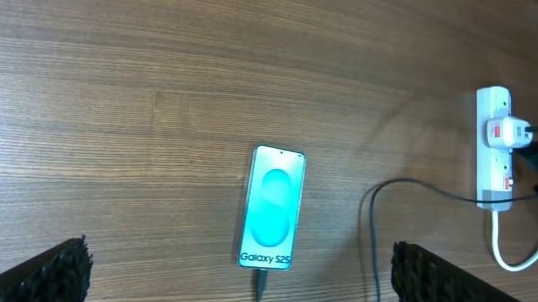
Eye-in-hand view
End to end, the phone spans about 14.5 centimetres.
